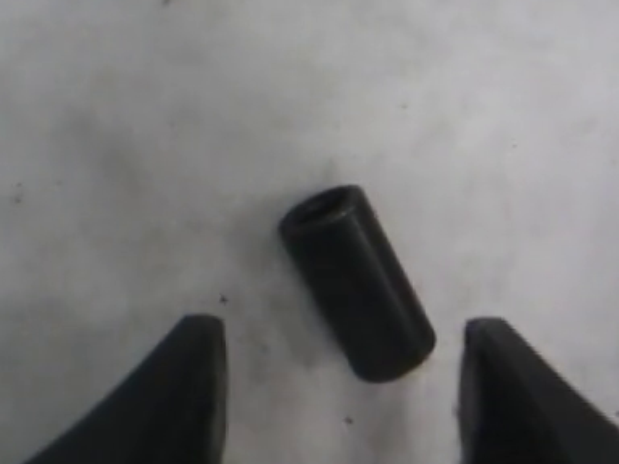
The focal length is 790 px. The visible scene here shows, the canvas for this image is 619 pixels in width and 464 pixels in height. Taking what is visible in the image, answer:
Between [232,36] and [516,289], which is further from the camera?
[516,289]

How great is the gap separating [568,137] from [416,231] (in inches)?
1.56

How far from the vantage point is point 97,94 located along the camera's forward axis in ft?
0.44

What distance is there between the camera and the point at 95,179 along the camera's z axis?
0.14 metres

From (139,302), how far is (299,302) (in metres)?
0.03

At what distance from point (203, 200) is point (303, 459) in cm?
5.6

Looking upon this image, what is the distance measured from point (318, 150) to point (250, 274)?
0.03 metres

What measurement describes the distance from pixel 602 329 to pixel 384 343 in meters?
0.06

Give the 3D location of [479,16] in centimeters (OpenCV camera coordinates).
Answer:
(3.4, -4.3, 15.3)

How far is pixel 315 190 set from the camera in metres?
0.15

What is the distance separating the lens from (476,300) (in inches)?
6.53

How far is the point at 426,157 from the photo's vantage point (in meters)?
0.16

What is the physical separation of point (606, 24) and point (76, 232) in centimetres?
11.5

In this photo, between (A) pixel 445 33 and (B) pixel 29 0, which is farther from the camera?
(A) pixel 445 33

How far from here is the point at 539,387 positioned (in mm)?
95

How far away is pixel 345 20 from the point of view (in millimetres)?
145

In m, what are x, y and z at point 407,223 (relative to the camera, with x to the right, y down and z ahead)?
(0.020, -0.002, 0.157)

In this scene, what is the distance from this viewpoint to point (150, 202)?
0.14m

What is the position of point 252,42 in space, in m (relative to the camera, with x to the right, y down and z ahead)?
(-0.010, -0.034, 0.141)

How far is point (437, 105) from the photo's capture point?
0.506 ft
